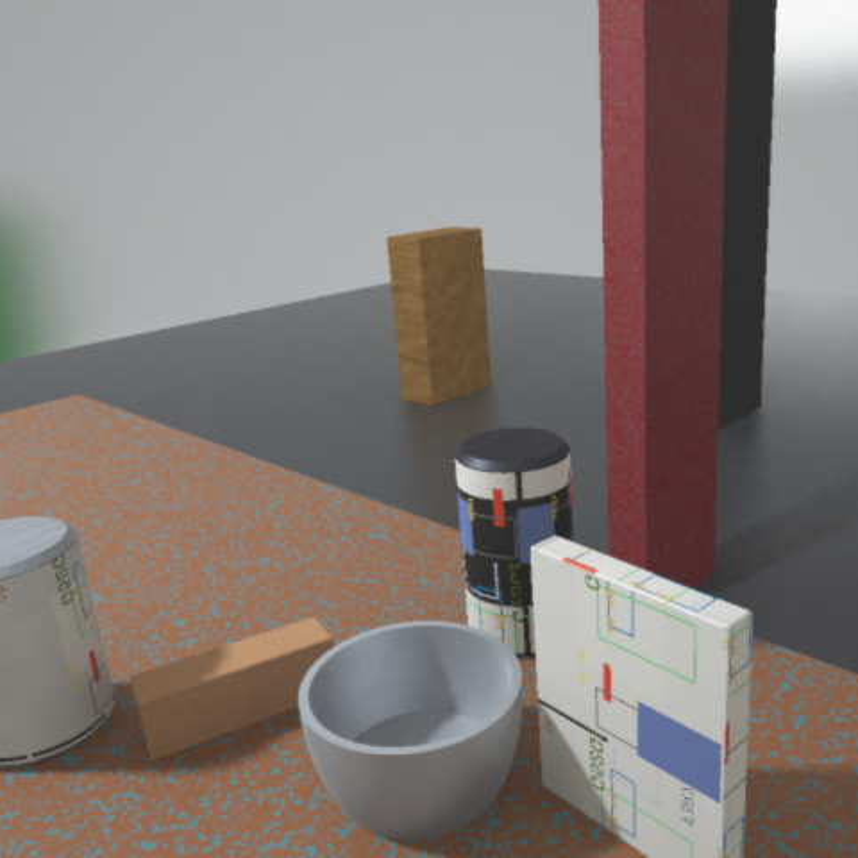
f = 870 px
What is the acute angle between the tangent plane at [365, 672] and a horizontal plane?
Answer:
83 deg
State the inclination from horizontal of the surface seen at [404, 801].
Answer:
80 deg
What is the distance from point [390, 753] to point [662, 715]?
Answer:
110 millimeters
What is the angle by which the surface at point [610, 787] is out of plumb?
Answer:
0 deg
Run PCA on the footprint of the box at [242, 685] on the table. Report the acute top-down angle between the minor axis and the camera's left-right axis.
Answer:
65 deg
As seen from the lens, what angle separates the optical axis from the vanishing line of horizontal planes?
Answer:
18 deg
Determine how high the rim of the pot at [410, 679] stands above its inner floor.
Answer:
46 millimeters
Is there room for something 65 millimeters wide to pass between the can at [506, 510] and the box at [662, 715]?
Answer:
yep
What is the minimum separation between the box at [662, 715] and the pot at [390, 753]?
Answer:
8 millimeters
